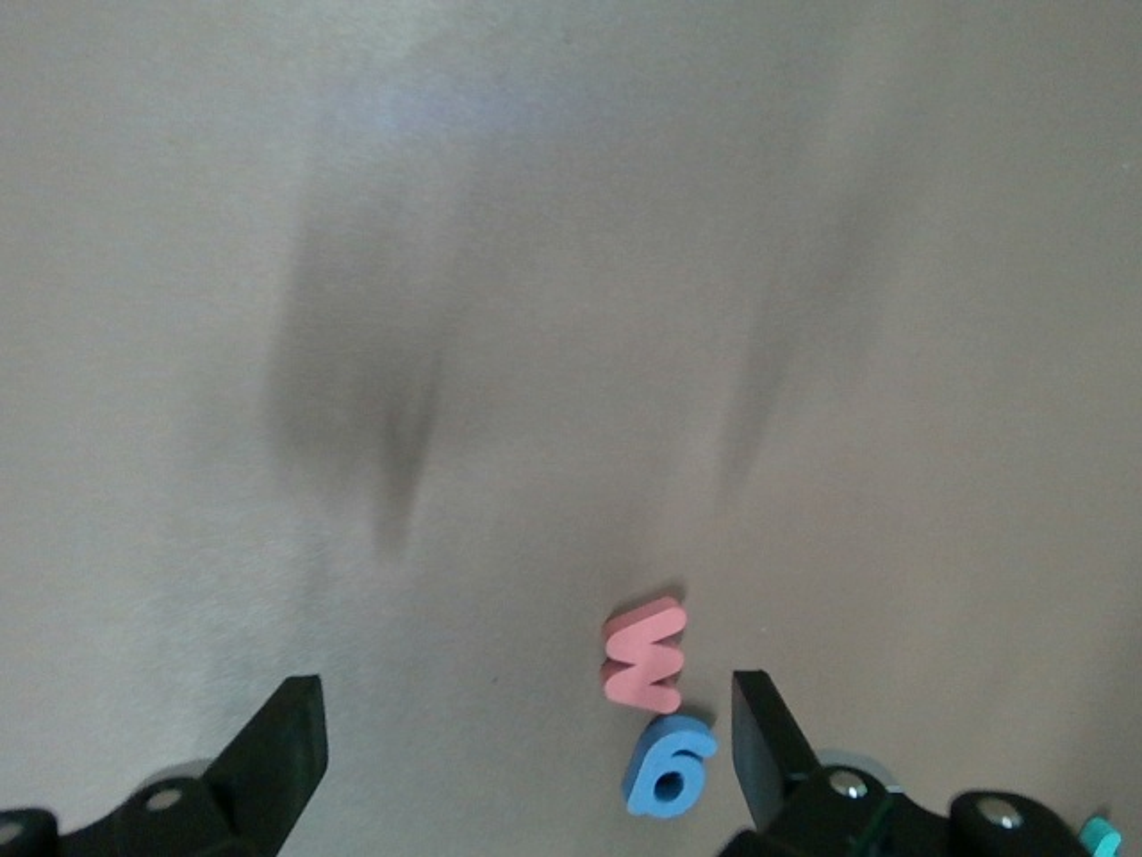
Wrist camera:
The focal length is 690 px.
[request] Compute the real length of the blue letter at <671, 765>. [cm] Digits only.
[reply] 3.5
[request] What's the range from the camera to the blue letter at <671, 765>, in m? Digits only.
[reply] 0.217
